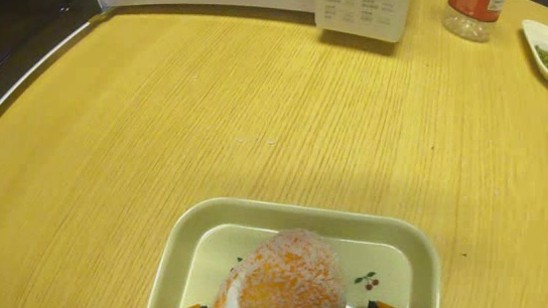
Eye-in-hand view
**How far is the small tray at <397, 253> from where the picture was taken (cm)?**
Approximately 17.3 cm.

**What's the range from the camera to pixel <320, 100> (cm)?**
I'd say 25.2 cm.

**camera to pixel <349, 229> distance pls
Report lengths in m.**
The camera is 0.178 m from pixel <349, 229>.

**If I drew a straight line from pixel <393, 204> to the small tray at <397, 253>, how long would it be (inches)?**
The distance is about 1.4 in.

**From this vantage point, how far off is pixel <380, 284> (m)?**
0.162 m from the camera.

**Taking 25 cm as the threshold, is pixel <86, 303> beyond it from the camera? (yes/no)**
no

